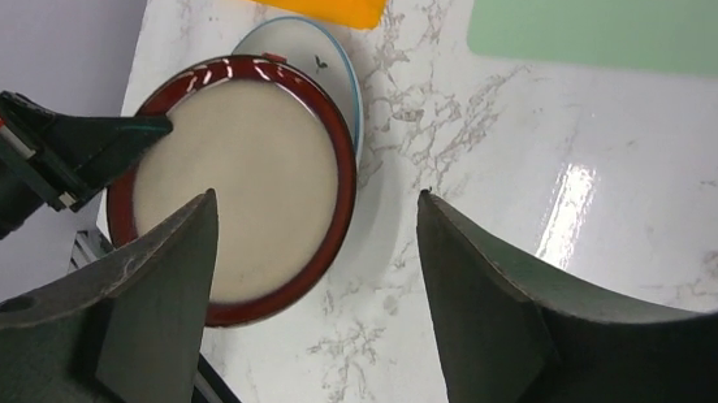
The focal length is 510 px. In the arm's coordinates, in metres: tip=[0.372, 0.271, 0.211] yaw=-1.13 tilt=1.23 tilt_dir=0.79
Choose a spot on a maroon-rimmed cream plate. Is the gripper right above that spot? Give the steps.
Maroon-rimmed cream plate: at (206, 74)
Going straight down, the gripper lands at: (559, 225)
Gap right in the image ≈ -0.226 m
Gap up in the image ≈ 0.124 m
Image right, in the arm's axes = (cos(yaw), sin(yaw)) = (cos(-1.13), sin(-1.13)) = (0.427, -0.904)
Image up, in the arm's axes = (-sin(yaw), cos(yaw)) = (0.904, 0.427)
Move = gap right * image right + gap up * image up = -0.226 * (0.427, -0.904) + 0.124 * (0.904, 0.427) = (0.016, 0.257) m
Goal = tip + move = (0.372, 0.271) + (0.016, 0.257) = (0.388, 0.528) m
Length of the move = sqrt(0.016^2 + 0.257^2) = 0.257 m
Lined up (within 0.02 m)? 0.257 >= 0.02, so no
